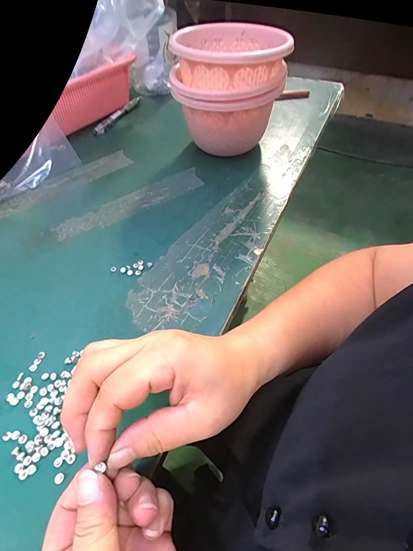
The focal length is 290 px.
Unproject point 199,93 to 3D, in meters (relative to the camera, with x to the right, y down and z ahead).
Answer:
(-0.008, -0.213, 0.344)

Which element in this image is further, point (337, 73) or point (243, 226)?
point (337, 73)

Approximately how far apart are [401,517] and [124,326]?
228 millimetres

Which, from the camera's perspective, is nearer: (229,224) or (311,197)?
(229,224)

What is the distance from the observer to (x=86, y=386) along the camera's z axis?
0.534ft

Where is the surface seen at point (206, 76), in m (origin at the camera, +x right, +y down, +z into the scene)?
(0.000, -0.225, 0.332)

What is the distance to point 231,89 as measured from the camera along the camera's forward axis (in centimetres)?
33.4

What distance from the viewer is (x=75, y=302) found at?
11.71 inches

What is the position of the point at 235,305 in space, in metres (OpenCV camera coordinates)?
(0.028, 0.029, 0.287)

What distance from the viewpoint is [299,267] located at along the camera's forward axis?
1.188 metres

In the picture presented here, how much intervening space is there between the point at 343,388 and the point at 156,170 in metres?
0.359

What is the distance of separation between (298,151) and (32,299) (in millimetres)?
394

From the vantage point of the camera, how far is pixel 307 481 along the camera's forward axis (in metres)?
0.169

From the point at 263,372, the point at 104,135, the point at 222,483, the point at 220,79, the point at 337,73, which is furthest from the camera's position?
the point at 337,73

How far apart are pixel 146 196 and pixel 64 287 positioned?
0.158 m

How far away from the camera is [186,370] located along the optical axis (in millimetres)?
162

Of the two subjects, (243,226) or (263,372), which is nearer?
(263,372)

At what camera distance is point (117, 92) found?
491 millimetres

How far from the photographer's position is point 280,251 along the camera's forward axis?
1252 mm

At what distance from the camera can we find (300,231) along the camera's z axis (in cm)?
128.6

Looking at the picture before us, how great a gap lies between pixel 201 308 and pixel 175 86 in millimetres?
278

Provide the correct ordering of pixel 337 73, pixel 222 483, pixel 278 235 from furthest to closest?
pixel 337 73, pixel 278 235, pixel 222 483

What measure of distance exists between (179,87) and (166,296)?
25.6 centimetres
